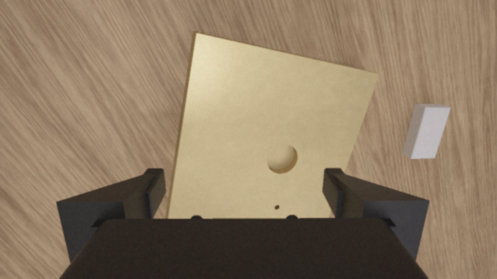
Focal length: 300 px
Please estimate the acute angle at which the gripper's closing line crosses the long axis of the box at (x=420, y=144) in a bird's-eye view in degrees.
86
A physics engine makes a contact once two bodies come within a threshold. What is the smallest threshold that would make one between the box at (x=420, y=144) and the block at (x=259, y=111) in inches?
2.8
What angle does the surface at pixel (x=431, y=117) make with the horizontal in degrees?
0
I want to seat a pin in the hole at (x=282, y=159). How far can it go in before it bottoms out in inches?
0.3
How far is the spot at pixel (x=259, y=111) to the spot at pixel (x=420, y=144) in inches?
6.8
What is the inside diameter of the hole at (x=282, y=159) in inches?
1.0
